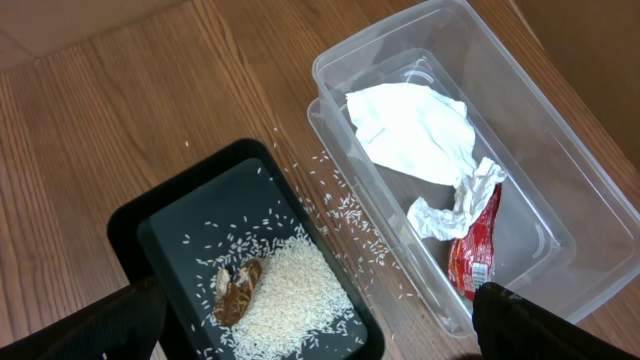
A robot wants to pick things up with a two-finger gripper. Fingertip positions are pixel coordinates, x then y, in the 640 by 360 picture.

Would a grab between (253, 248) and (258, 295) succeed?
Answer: No

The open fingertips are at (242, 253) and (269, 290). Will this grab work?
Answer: Yes

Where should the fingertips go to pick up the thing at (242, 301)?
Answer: [[209, 296], [264, 296]]

